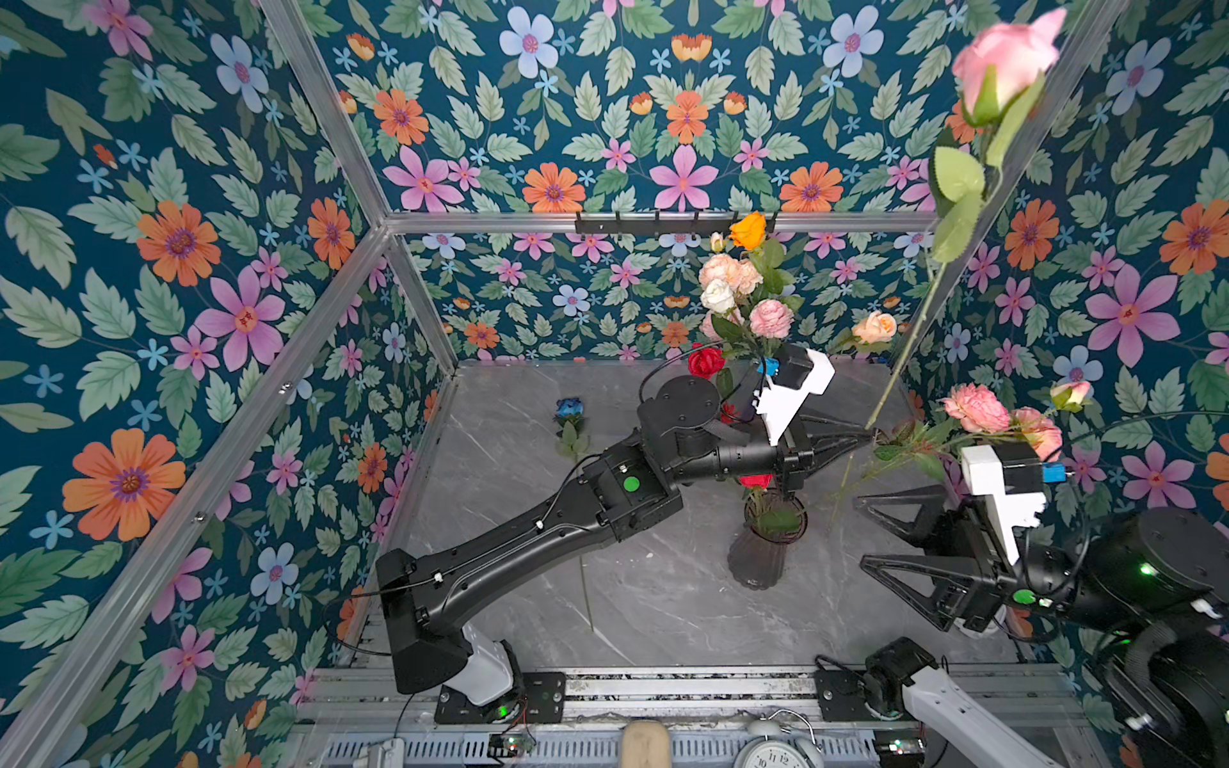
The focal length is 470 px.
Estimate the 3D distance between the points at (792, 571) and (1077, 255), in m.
0.70
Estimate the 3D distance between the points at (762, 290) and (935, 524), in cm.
55.9
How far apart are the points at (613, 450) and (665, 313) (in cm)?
71.3
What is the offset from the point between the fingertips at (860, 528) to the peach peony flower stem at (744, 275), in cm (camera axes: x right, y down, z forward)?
-2.2, -34.9, 42.2
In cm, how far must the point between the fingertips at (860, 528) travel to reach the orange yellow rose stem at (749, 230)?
57.8
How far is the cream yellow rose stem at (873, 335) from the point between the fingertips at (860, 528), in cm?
36.3
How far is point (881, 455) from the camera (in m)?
0.62
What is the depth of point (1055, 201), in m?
0.79
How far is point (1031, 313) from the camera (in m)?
0.84
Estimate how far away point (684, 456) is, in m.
0.43
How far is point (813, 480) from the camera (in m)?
0.47
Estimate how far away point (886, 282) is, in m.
1.08
